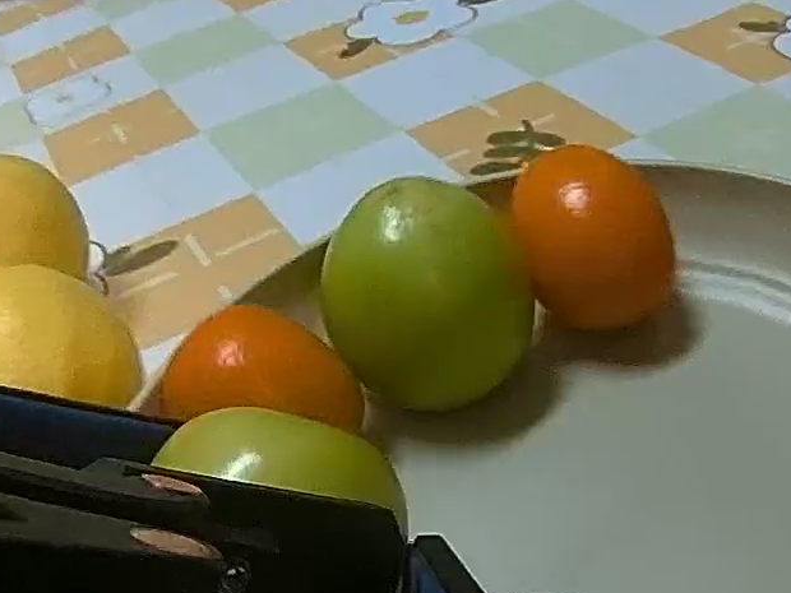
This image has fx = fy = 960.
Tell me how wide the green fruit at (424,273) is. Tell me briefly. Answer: 4.6cm or so.
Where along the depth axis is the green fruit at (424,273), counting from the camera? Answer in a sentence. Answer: I'd say 18.4cm.
